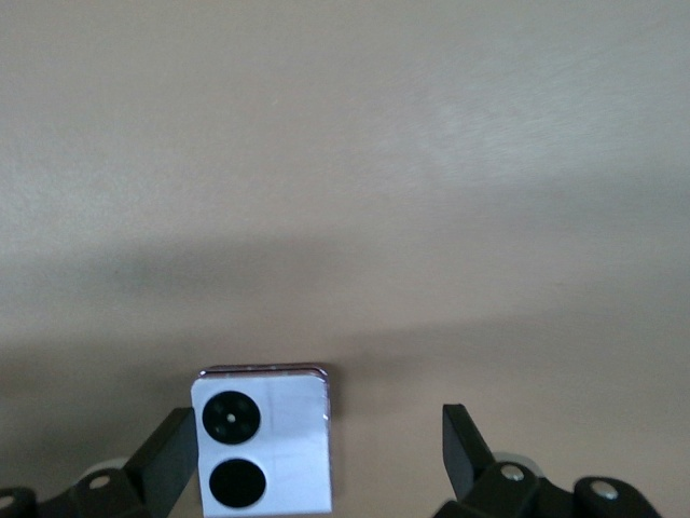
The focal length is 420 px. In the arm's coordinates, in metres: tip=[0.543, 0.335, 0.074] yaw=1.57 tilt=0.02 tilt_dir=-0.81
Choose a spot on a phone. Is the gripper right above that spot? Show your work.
Phone: pixel (264, 453)
Where the gripper would land: (328, 348)
Gap right in the picture ≈ -0.035 m
Gap up in the picture ≈ -0.054 m
Picture right, in the arm's axes = (cos(yaw), sin(yaw)) = (cos(1.57), sin(1.57)) = (0.001, 1.000)
Picture up, in the arm's axes = (-sin(yaw), cos(yaw)) = (-1.000, 0.001)
Move = gap right * picture right + gap up * picture up = -0.035 * (0.001, 1.000) + (-0.054) * (-1.000, 0.001) = (0.054, -0.035) m
Goal = tip + move = (0.543, 0.335) + (0.054, -0.035) = (0.597, 0.300) m
Distance to move = sqrt(0.054^2 + (-0.035)^2) = 0.064 m
Lined up (within 0.02 m)? 0.064 >= 0.02, so no
